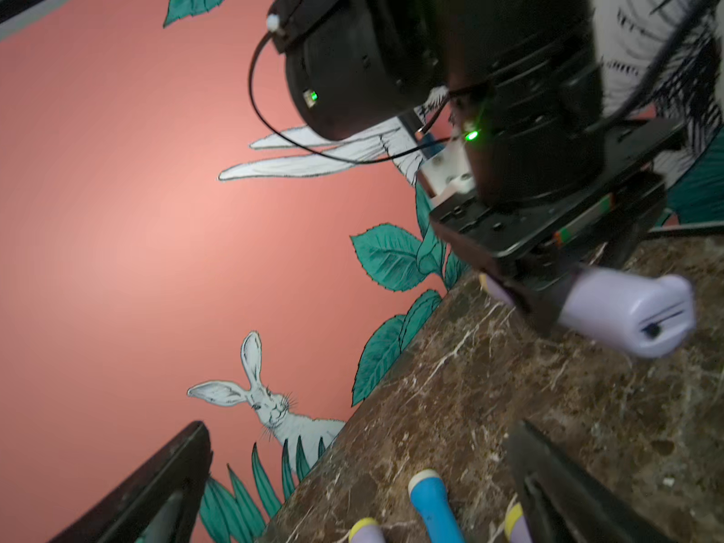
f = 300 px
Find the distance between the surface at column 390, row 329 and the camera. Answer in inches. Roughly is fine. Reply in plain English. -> From where the picture was taken, the surface at column 390, row 329 is about 30 inches away.
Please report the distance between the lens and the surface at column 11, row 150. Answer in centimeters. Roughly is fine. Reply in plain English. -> From the viewpoint of this photo, the surface at column 11, row 150 is 51 centimeters away.
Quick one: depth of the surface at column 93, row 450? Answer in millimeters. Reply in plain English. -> Relative to the camera, the surface at column 93, row 450 sits at a depth of 540 millimeters.
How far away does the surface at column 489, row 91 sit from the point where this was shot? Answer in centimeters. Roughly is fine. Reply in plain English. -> The surface at column 489, row 91 sits 12 centimeters from the camera.
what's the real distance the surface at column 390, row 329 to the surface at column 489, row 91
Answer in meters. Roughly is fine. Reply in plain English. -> The Euclidean distance from the surface at column 390, row 329 to the surface at column 489, row 91 measures 0.67 meters.
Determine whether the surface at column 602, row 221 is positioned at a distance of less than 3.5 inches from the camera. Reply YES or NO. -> NO
